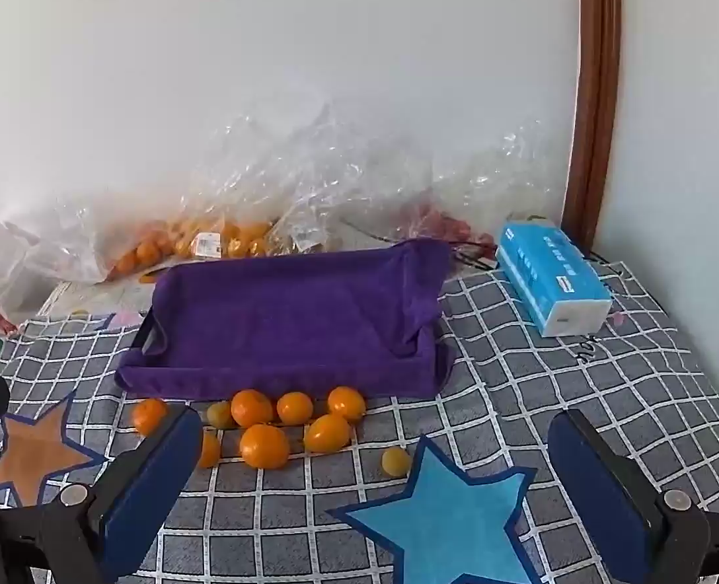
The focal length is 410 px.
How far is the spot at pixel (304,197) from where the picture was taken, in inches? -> The spot at pixel (304,197) sits about 22.3 inches away.
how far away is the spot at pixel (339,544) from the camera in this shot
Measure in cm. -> Roughly 25.9 centimetres.
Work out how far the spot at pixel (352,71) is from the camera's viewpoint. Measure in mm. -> Looks like 558 millimetres.
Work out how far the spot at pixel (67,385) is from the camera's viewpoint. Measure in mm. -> The depth is 399 millimetres.
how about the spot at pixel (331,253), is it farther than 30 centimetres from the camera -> Yep
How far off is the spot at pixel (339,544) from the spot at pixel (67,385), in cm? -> I get 37.9 centimetres.
